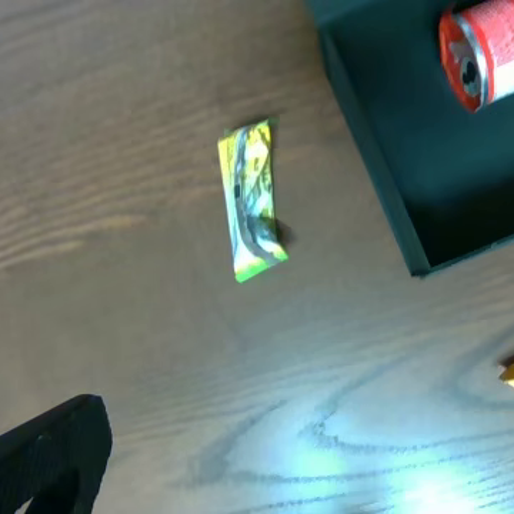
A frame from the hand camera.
Prompt: Along the approach vector, what's the offset from the TCP to the box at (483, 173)?
Response: Approximately 28.5 cm

Prompt: Distance from the end of the fingers to the green packet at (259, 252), please.
Response: Approximately 26.0 cm

Prompt: How much lateral travel brings the tool tip in line with the box?
Response: Right: 13.0 cm

